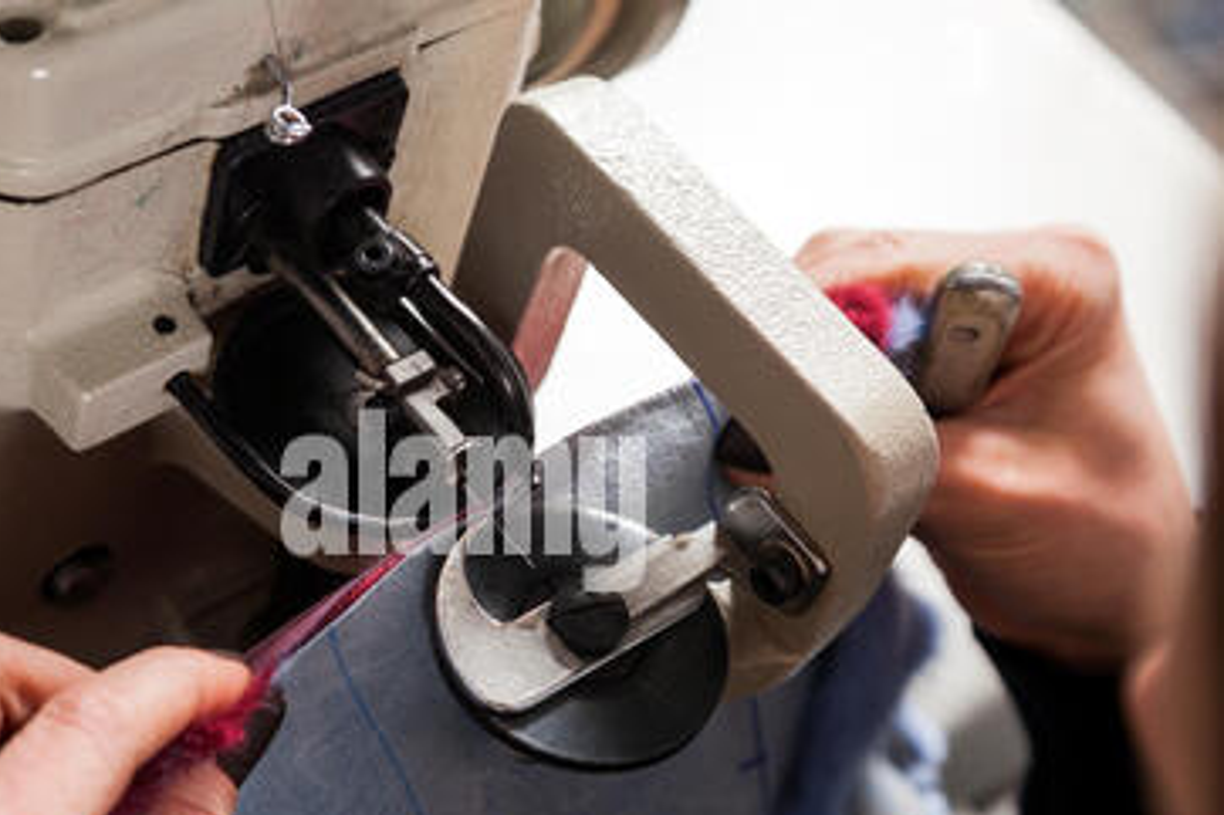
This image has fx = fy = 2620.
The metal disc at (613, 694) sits 560 millimetres from the camera.
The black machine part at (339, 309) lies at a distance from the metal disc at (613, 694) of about 101 millimetres.
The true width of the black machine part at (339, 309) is 61 millimetres.
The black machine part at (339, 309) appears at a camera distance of 540 millimetres.
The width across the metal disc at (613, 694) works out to 59 millimetres.
